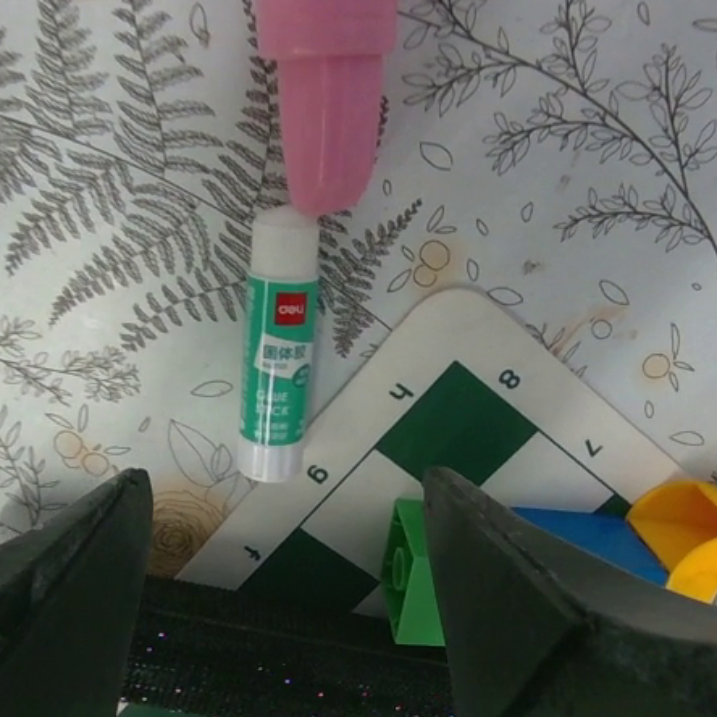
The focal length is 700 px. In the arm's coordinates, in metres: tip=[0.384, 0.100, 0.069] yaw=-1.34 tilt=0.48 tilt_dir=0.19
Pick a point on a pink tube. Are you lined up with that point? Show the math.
Pink tube: pixel (327, 39)
Going straight down, the gripper lands at: (283, 395)
Error right in the image: about 0.010 m
Error up in the image: about 0.087 m
Image right, in the arm's axes = (cos(yaw), sin(yaw)) = (cos(-1.34), sin(-1.34)) = (0.229, -0.973)
Image up, in the arm's axes = (-sin(yaw), cos(yaw)) = (0.973, 0.229)
Move = error right * image right + error up * image up = 0.010 * (0.229, -0.973) + 0.087 * (0.973, 0.229) = (0.087, 0.010) m
Goal = tip + move = (0.384, 0.100) + (0.087, 0.010) = (0.471, 0.110) m
Distance to move = sqrt(0.087^2 + 0.010^2) = 0.088 m
Lined up (within 0.02 m)? 0.088 >= 0.02, so no
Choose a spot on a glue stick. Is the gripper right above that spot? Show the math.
Glue stick: pixel (285, 251)
Going straight down, the gripper lands at: (283, 395)
Error right in the image: about 0.001 m
Error up in the image: about 0.039 m
Image right, in the arm's axes = (cos(yaw), sin(yaw)) = (cos(-1.34), sin(-1.34)) = (0.229, -0.973)
Image up, in the arm's axes = (-sin(yaw), cos(yaw)) = (0.973, 0.229)
Move = error right * image right + error up * image up = 0.001 * (0.229, -0.973) + 0.039 * (0.973, 0.229) = (0.038, 0.008) m
Goal = tip + move = (0.384, 0.100) + (0.038, 0.008) = (0.422, 0.108) m
Distance to move = sqrt(0.038^2 + 0.008^2) = 0.039 m
Lined up (within 0.02 m)? 0.039 >= 0.02, so no
